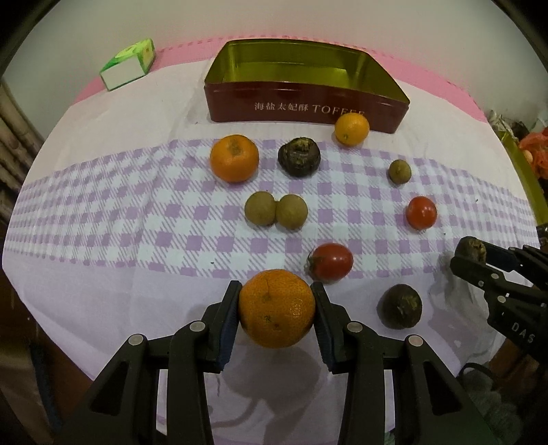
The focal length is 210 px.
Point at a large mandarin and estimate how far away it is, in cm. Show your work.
Pixel: (276, 308)
Endpoints: (239, 313), (315, 304)
Apparent size = sqrt((315 - 239)^2 + (313 - 304)^2) = 77 px
Physical size ≈ 3.6 cm
Depth = focal length * physical size / apparent size = 210 * 3.6 / 77 = 9.8 cm
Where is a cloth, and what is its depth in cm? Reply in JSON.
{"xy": [102, 212], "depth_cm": 16.3}
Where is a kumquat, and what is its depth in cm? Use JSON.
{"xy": [351, 129], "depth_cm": 17.8}
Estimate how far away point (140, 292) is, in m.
0.132
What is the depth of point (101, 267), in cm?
14.3
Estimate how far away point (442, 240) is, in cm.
16.6
